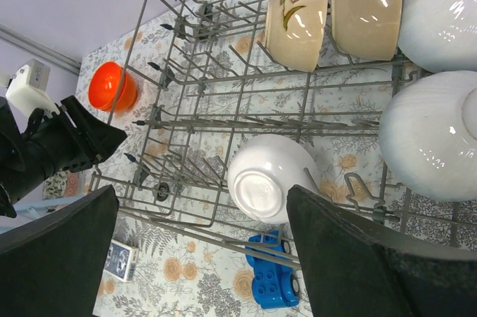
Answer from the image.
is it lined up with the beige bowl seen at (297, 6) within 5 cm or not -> no
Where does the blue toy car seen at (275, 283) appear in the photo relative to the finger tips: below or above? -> In the photo, the blue toy car seen at (275, 283) is below the finger tips.
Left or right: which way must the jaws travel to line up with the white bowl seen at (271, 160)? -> Hmm, right.
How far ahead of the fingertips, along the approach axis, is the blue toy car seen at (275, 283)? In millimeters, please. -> Estimated 35 mm.
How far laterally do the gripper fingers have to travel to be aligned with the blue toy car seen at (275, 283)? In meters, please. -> About 0.09 m to the right.
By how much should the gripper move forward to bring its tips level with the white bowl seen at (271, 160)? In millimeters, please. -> Roughly 123 mm ahead of the tips.
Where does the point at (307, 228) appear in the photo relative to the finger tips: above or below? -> In the photo, the point at (307, 228) is below the finger tips.
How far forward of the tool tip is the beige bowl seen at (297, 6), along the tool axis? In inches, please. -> The beige bowl seen at (297, 6): 10 in.
